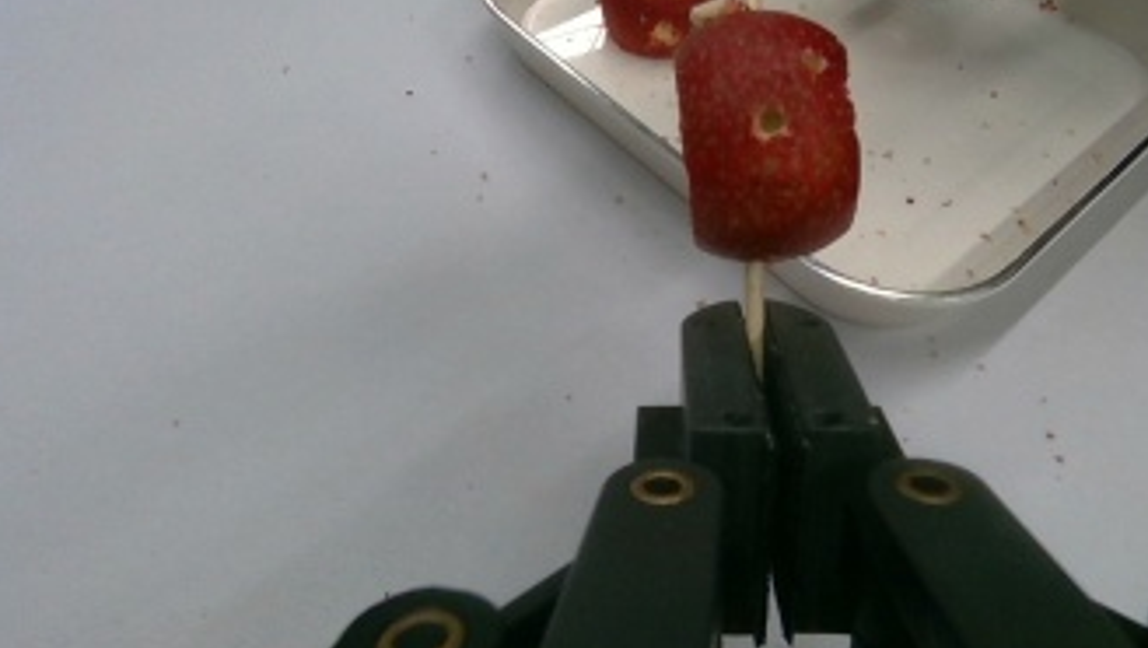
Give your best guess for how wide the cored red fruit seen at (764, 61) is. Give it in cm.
approximately 1.7 centimeters
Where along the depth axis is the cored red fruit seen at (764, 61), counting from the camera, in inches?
approximately 2.9 inches
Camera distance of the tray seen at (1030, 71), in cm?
approximately 20.2 centimeters
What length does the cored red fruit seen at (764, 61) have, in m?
approximately 0.025 meters
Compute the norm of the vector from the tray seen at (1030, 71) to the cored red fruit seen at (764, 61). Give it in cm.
approximately 16.1 centimeters
